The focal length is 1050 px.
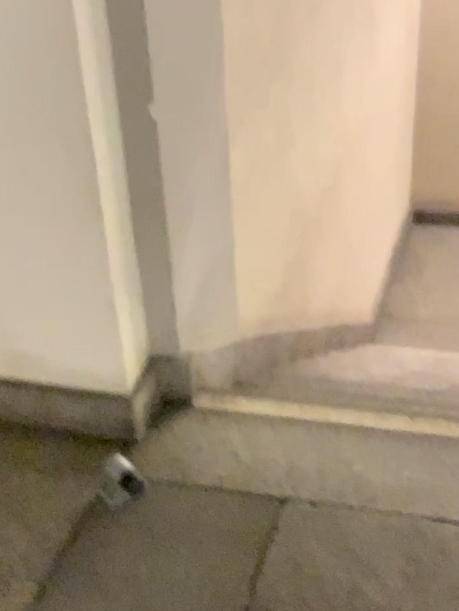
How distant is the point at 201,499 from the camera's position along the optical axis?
6.60 ft

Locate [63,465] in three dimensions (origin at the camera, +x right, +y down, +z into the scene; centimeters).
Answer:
(-34, 33, 213)

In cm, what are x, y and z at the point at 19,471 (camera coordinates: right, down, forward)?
(-43, 34, 212)

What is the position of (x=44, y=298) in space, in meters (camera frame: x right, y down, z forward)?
(-0.36, -0.01, 2.04)

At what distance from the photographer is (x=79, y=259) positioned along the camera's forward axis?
6.46 ft

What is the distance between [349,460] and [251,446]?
206mm

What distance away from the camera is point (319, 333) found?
3848 millimetres

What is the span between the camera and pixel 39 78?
1813mm

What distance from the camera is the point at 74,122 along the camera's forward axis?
1834 mm

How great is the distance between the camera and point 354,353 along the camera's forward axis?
141 inches

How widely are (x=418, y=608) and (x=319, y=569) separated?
0.62ft

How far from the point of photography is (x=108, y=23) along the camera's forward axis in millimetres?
1833

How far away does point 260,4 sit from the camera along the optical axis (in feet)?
9.63

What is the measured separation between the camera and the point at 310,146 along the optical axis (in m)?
3.58
